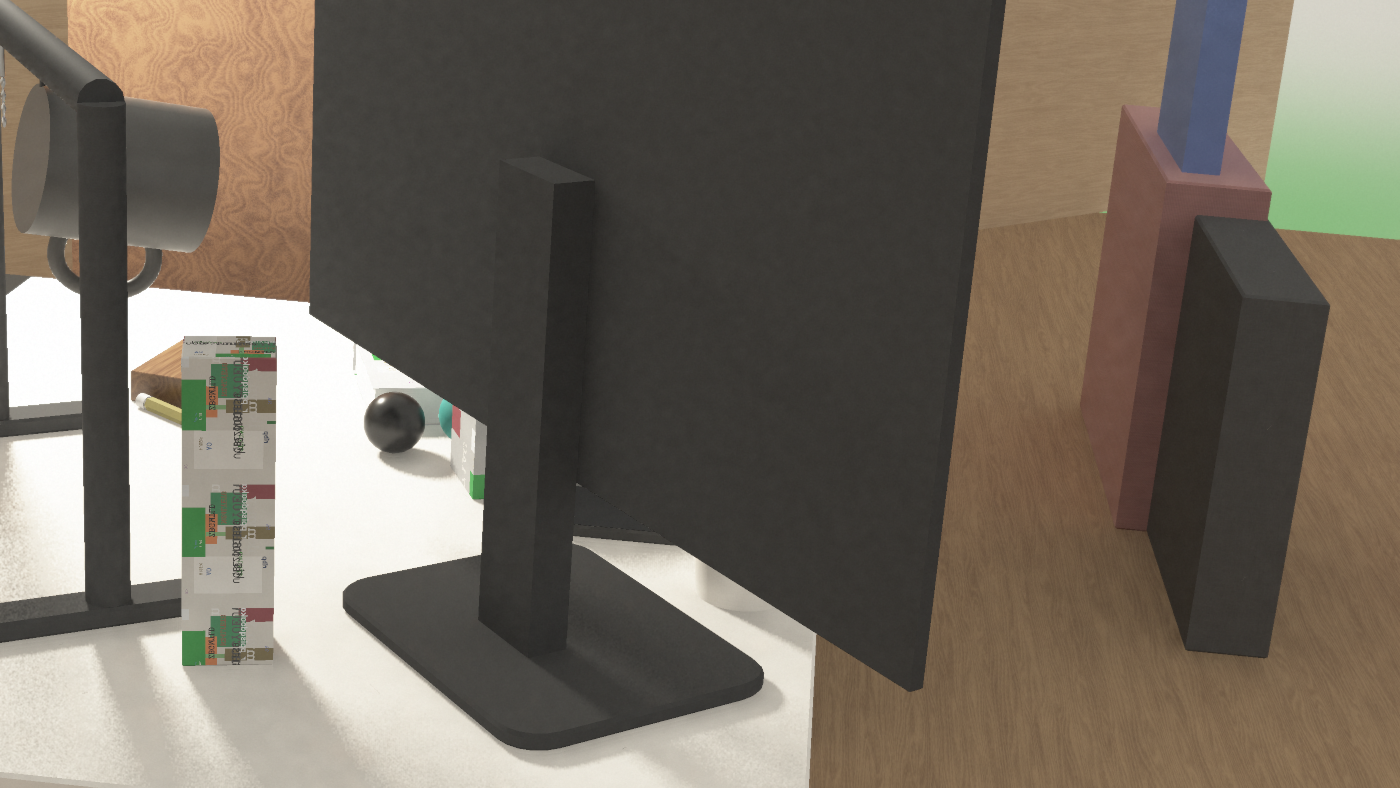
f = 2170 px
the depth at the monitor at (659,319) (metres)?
1.10 metres
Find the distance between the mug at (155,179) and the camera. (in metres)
1.26 metres
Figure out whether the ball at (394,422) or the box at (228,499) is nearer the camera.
the box
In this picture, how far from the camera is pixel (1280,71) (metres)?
6.27 metres
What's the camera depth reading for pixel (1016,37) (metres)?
5.53 metres
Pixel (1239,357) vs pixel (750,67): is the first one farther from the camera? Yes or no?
yes
